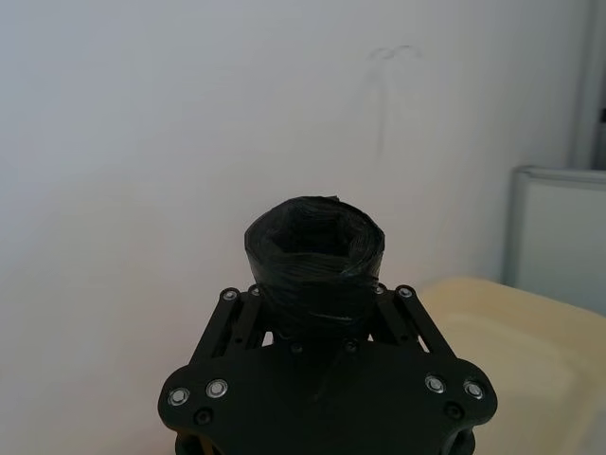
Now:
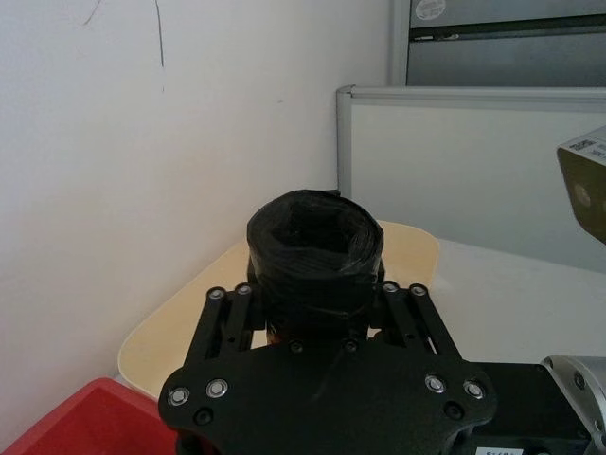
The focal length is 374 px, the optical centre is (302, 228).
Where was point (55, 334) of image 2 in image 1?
hidden
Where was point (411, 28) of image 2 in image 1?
[602, 109]
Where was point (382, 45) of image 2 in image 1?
[564, 124]
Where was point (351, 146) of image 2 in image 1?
[524, 222]
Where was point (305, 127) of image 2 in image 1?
[480, 204]
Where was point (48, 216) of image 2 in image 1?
hidden
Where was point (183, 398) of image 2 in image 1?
on the gripper
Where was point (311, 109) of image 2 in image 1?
[487, 188]
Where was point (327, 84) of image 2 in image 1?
[504, 165]
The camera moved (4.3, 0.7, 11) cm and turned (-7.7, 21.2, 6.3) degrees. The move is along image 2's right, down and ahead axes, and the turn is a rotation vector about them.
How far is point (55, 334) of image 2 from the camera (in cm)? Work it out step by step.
In image 1: hidden, so can't triangulate
Depth ≈ 35.9 cm
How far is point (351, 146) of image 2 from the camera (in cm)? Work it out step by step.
In image 1: (524, 222)
Lens distortion: small
With the camera's turn undone = (524, 222) rotated by (7.7, -21.2, -6.3) degrees = (362, 160)
Parallax in y = 160 − 146 = 14 px
Pixels from centre = 160 − 228 = -68 px
Depth = (focal length × move down − pixels from centre × move ahead) ÷ parallax = (374 × 0.7 − (-68) × 11) ÷ 14 = (261.8 − (-748)) ÷ 14 = 1009.8 ÷ 14 = 72.1 cm
